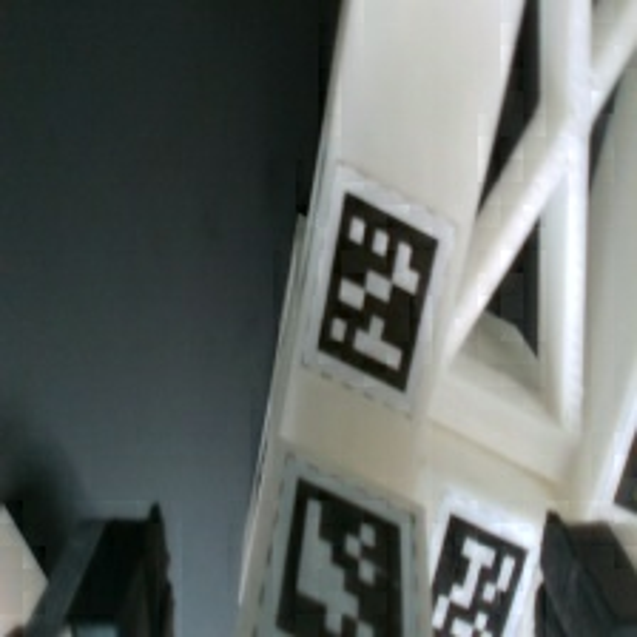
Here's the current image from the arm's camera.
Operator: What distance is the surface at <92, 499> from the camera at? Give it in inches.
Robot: 8.3
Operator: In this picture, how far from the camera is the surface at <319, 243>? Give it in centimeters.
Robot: 8.8
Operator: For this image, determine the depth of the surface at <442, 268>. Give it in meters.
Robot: 0.090
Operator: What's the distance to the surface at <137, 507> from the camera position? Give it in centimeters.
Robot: 21.2
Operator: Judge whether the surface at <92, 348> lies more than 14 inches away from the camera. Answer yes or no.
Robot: no
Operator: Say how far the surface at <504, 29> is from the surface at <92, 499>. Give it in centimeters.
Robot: 20.6
